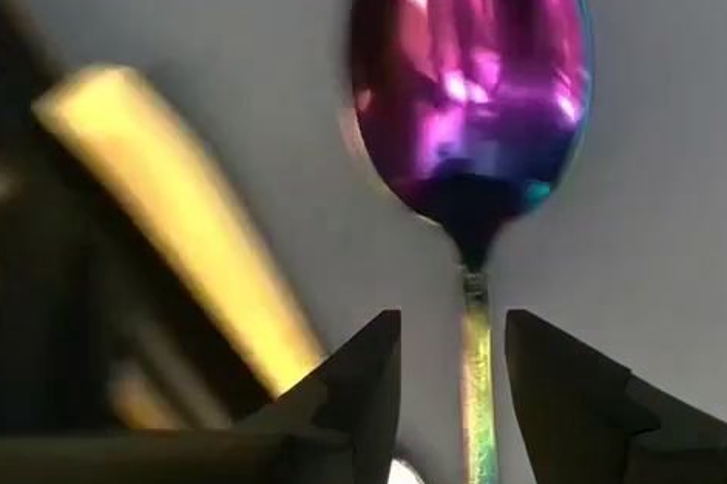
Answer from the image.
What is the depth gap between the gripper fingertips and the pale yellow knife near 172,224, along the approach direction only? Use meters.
0.020 m
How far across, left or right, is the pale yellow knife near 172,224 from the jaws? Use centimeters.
left: 6.8 cm
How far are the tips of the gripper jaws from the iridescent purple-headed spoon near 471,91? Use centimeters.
5.0 cm
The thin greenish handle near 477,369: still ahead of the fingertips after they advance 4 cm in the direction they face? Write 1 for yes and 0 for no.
0
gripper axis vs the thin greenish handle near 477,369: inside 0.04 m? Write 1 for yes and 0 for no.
1
